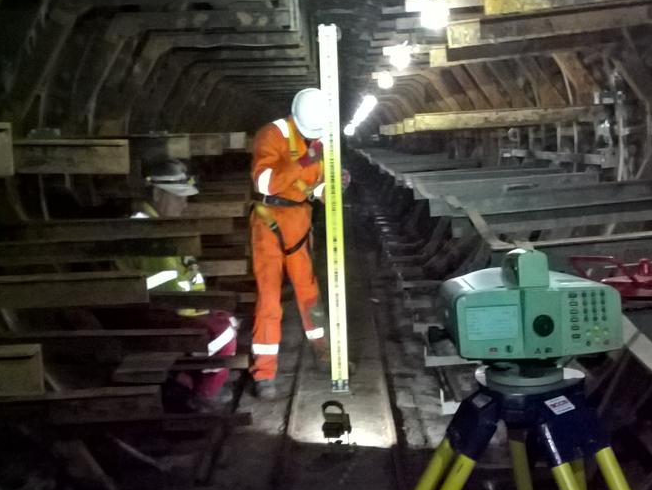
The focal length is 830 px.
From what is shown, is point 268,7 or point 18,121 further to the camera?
point 268,7

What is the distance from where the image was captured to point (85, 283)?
9.87 feet

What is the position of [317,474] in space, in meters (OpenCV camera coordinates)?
(-0.04, 1.13, 4.10)

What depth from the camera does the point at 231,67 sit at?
8.70 metres

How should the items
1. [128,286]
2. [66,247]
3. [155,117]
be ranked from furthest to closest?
[155,117]
[66,247]
[128,286]

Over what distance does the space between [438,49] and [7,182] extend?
12.8 ft

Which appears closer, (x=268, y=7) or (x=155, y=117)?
(x=268, y=7)

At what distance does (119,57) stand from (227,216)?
1918 millimetres

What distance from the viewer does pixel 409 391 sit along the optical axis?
212 inches

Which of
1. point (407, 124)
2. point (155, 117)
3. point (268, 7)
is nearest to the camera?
point (268, 7)

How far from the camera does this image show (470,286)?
7.78 feet

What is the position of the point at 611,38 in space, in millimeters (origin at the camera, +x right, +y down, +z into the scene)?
(2039, -1476, 5846)

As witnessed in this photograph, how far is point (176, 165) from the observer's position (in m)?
5.59

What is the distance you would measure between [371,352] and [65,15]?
3.27 m

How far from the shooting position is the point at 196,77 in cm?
831

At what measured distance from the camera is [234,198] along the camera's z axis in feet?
21.0

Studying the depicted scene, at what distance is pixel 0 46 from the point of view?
13.9 feet

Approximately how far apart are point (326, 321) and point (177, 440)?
281 cm

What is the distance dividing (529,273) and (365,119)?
2954 cm

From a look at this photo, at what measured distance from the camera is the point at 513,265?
2285 mm

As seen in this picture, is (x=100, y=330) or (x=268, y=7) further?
(x=268, y=7)

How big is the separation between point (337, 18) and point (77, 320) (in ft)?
18.6

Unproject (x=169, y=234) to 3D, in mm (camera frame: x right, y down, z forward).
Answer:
(-689, -46, 3686)
